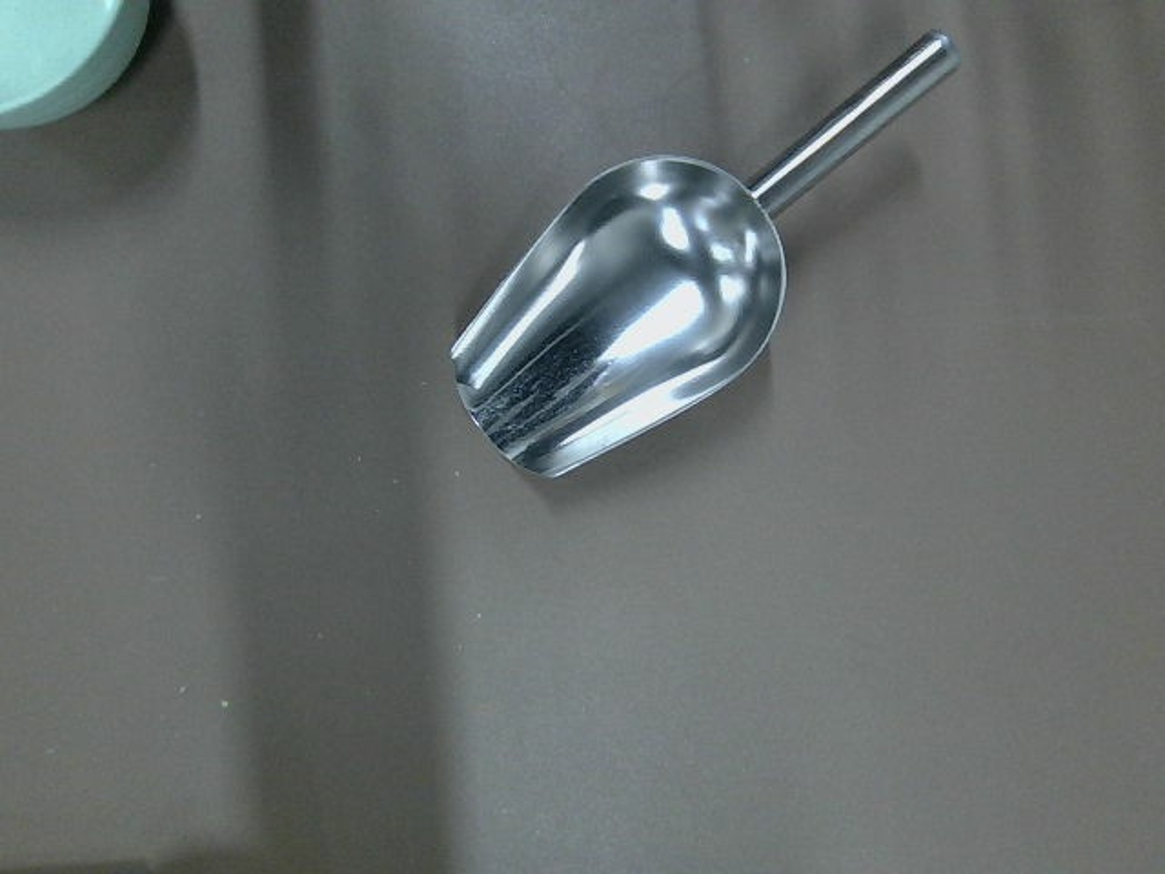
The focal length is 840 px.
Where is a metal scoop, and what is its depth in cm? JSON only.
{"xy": [641, 304], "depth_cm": 34.4}
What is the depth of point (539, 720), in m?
0.368
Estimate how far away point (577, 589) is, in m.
0.369
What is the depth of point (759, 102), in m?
0.372
